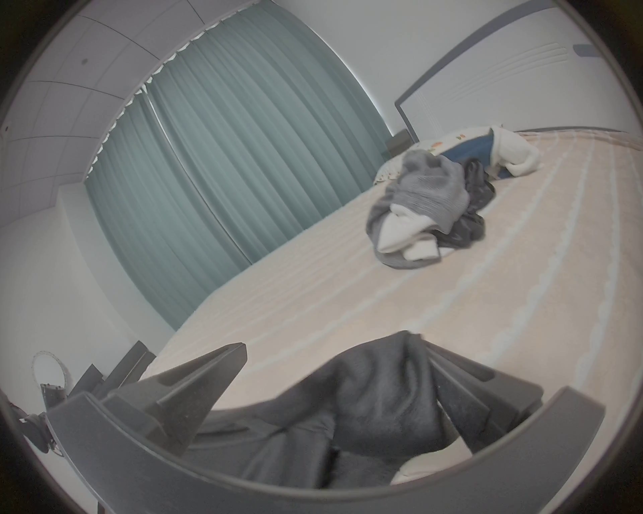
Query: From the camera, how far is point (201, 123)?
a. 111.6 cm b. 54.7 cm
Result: a. 111.6 cm
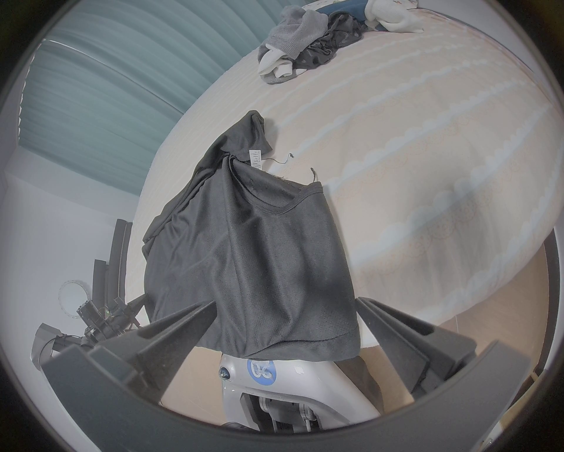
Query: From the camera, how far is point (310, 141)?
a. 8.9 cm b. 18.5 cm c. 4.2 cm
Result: b. 18.5 cm
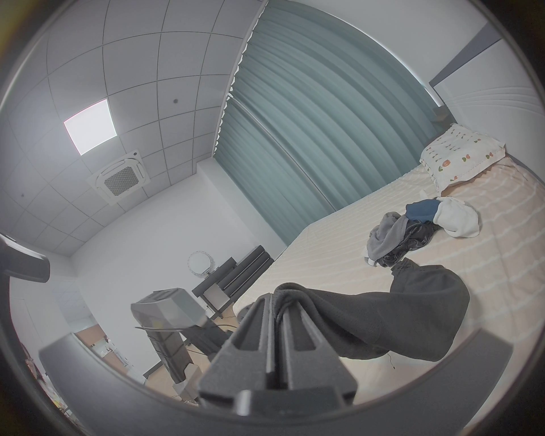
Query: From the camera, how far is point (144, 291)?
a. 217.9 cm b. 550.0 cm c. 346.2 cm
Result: a. 217.9 cm
